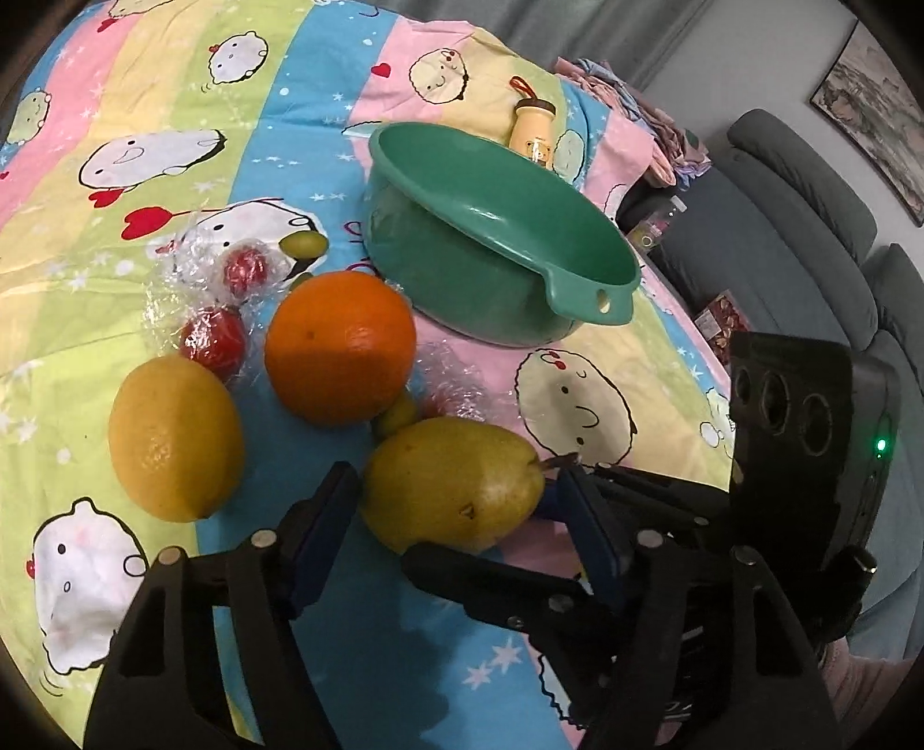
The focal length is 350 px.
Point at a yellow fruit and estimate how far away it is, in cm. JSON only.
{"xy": [457, 483], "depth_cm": 10.5}
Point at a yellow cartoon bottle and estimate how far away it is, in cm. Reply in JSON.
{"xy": [531, 139], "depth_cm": 42.4}
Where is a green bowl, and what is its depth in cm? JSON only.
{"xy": [492, 246], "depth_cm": 14.9}
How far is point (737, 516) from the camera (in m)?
0.102
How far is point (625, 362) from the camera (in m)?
0.289
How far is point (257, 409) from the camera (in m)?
0.134
